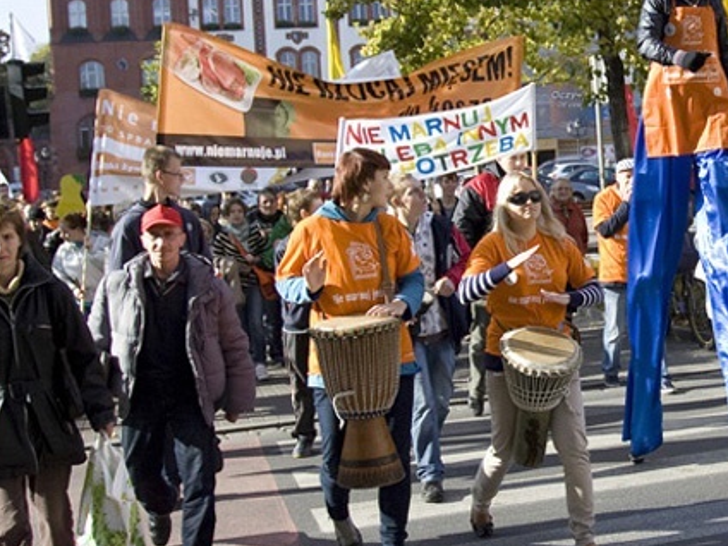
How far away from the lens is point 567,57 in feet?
77.4

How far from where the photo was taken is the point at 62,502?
20.1ft

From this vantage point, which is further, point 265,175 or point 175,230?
point 265,175

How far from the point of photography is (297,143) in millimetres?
12301

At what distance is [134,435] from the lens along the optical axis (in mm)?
6626

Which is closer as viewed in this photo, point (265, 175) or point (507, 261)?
point (507, 261)

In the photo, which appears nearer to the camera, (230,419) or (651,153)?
(230,419)

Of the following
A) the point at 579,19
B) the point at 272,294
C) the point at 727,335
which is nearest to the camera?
the point at 727,335

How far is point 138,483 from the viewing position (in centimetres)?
679

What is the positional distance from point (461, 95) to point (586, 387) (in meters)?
2.81

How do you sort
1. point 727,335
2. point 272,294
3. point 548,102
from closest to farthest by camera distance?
1. point 727,335
2. point 272,294
3. point 548,102

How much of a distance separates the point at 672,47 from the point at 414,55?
38.9 feet

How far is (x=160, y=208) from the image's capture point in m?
6.49

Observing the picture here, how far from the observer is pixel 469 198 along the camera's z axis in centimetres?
1011

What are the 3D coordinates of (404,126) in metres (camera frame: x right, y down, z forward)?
(0.34, -1.25, 11.54)

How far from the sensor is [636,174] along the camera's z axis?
7.86 meters

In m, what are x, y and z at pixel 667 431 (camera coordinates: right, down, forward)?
(2.11, 1.11, 9.38)

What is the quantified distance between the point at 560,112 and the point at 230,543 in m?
62.7

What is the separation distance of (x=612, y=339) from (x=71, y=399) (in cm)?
630

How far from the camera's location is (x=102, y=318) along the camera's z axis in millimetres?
6644

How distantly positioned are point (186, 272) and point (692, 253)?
7.59m

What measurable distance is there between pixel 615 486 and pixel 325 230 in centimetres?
269

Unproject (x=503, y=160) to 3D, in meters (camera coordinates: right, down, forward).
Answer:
(1.08, -0.87, 10.48)
